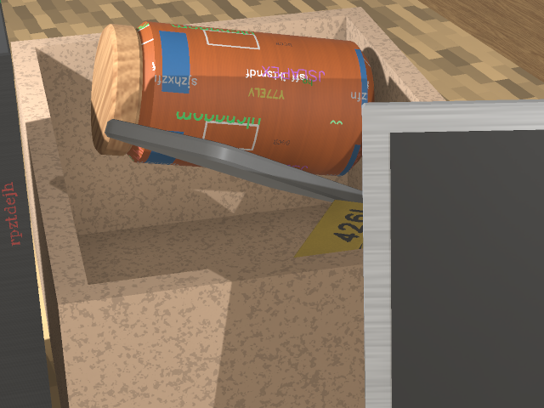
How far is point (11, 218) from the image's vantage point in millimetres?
519

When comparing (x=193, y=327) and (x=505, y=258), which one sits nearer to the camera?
(x=505, y=258)

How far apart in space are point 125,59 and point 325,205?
19.9 centimetres

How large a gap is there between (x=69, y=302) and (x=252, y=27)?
12.38 inches

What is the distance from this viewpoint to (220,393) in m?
0.562

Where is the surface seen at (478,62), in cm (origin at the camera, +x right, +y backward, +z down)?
(15.5, -108.3, -10.6)

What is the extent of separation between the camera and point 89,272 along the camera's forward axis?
798mm

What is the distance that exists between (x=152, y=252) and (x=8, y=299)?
11.24 inches

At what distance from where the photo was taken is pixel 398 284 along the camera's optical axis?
19.19 inches

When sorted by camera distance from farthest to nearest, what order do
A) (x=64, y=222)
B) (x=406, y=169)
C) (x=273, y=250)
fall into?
(x=273, y=250) > (x=64, y=222) > (x=406, y=169)

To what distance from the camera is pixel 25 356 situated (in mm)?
544

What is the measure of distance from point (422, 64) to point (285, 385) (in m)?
0.556

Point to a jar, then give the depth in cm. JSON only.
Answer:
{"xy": [234, 93], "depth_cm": 72.1}

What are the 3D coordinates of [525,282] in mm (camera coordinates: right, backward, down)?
(85, -486, 26)

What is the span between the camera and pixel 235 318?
549 millimetres

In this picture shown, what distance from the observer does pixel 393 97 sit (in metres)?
0.742

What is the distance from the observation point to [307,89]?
732 mm

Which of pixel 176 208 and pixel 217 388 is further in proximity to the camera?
pixel 176 208
